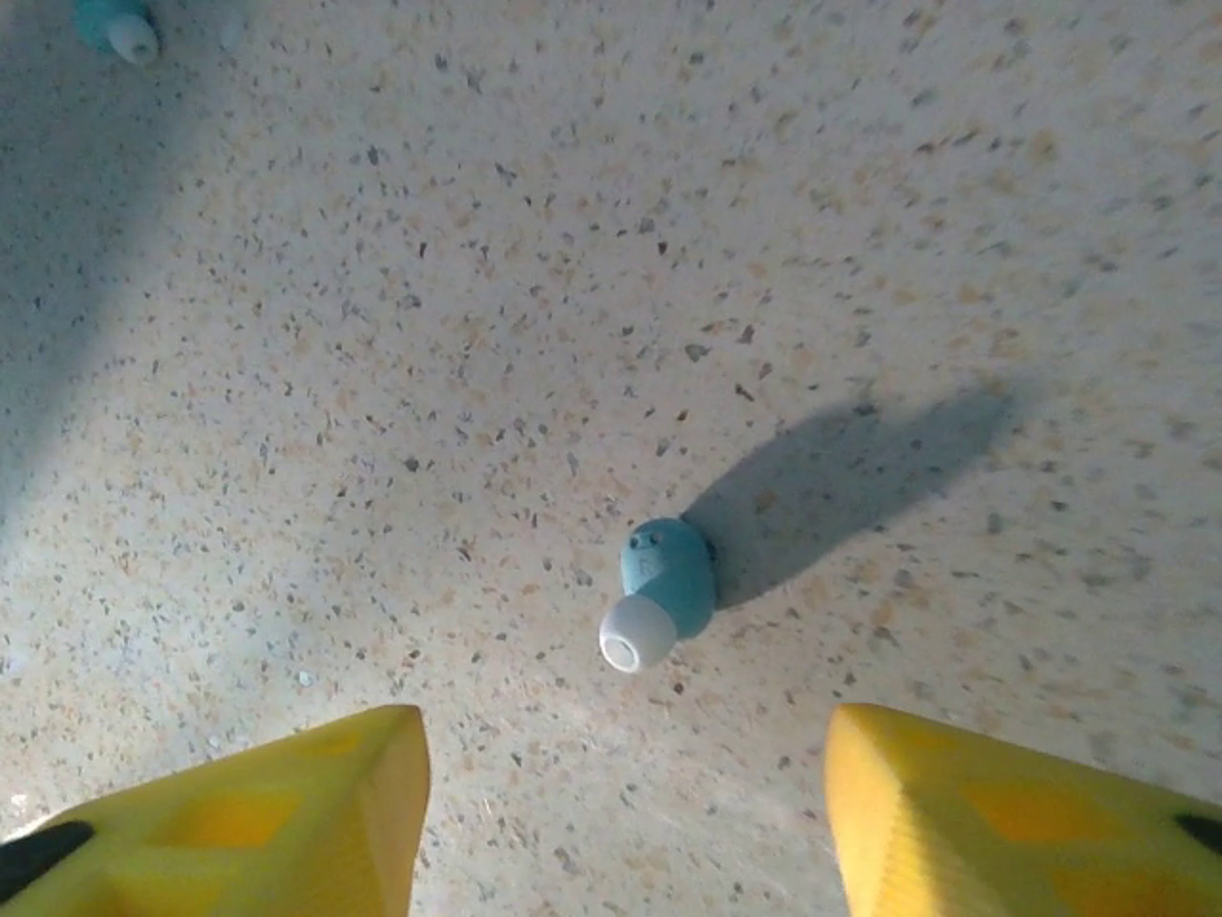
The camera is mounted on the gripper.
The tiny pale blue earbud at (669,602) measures 0.6 in across.
